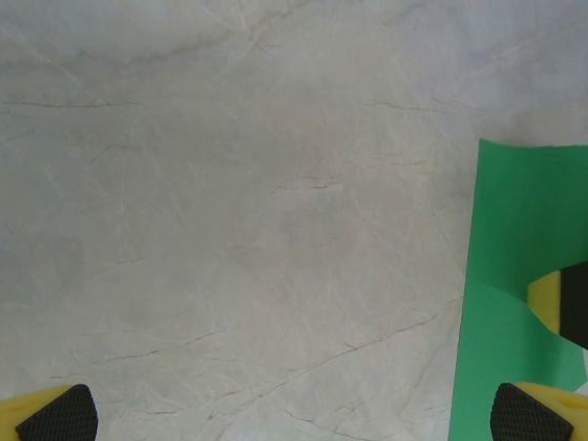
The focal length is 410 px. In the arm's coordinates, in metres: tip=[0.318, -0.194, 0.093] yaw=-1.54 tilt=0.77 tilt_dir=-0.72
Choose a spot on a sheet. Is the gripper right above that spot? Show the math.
Sheet: at (518, 261)
Where the gripper would land: (182, 357)
Gap right in the picture ~ 0.229 m
Gap up in the picture ~ 0.040 m
Picture right, in the arm's axes = (cos(yaw), sin(yaw)) = (cos(-1.54), sin(-1.54)) = (0.031, -1.000)
Picture up, in the arm's axes = (-sin(yaw), cos(yaw)) = (1.000, 0.031)
Move = gap right * picture right + gap up * picture up = 0.229 * (0.031, -1.000) + 0.040 * (1.000, 0.031) = (0.047, -0.228) m
Goal = tip + move = (0.318, -0.194) + (0.047, -0.228) = (0.365, -0.422) m
Length of the move = sqrt(0.047**2 + (-0.228)**2) = 0.233 m
Lined up (within 0.02 m)? 0.233 >= 0.02, so no
